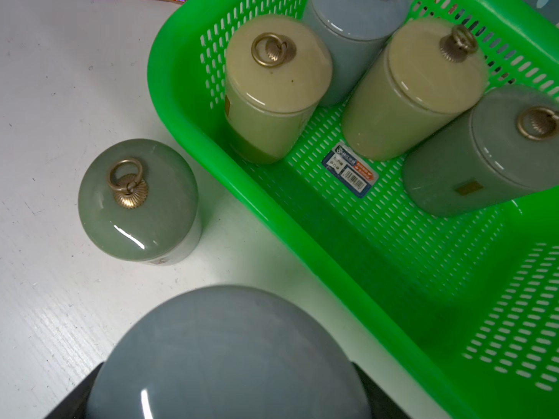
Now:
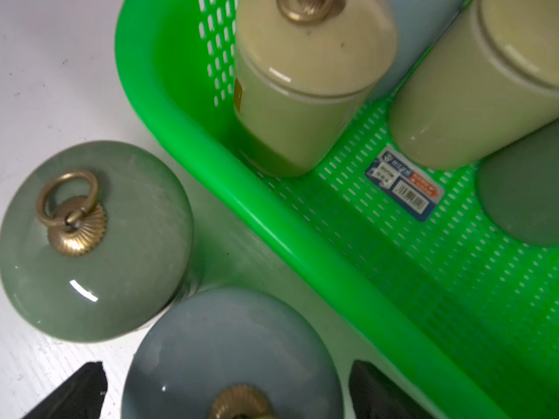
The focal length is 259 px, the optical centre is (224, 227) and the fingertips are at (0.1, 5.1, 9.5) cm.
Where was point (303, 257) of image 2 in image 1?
[275, 223]
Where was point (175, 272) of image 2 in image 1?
[187, 221]
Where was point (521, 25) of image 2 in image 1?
[410, 69]
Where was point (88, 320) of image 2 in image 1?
[138, 246]
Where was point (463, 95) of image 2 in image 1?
[381, 110]
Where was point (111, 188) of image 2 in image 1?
[149, 169]
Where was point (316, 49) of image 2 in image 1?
[276, 83]
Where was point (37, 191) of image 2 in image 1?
[105, 170]
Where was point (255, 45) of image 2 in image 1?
[237, 76]
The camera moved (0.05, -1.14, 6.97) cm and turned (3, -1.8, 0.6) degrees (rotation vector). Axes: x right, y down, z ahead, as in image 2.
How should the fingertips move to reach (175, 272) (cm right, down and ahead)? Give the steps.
Match in image 1: (187, 221)
Lens distortion: small, but non-square pixels can throw off triangulation
Depth ≈ 10.2 cm
Right of the camera = (x - centre x) · depth / focal length = (175 - 224) · 10.2 / 259 = -1.9 cm
Down from the camera = (y - centre y) · depth / focal length = (272 - 227) · 10.2 / 259 = 1.8 cm
Offset = (right, down, depth) - fingertips = (-1.9, 1.8, 10.2) - (0.1, 5.1, 9.5) = (-2.0, -3.3, 0.7) cm
Is that point where the fingertips would close? no
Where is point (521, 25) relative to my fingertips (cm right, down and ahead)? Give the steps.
Match in image 1: (410, 69)
Lens distortion: small
Without the rotation = (410, 69) rotated by (-3, 1.8, -0.6) degrees = (415, 82)
Disparity in x = 415 - 521 = -106 px
Pixels from centre = 415 - 224 = 191 px
Depth = (focal length · move right - pixels from centre · move ahead) / disparity = (259 · 0.05 - 191 · 6.97) / (-106) = (12.95 - 1331.27) / (-106) = -1318.32 / (-106) = 12.4 cm
Right of the camera ≈ 14.3 cm
Down from the camera ≈ -9.0 cm
Offset = (right, down, depth) - fingertips = (14.3, -9.0, 12.4) - (0.1, 5.1, 9.5) = (14.2, -14.1, 2.9) cm
Is that point where the fingertips would close? no
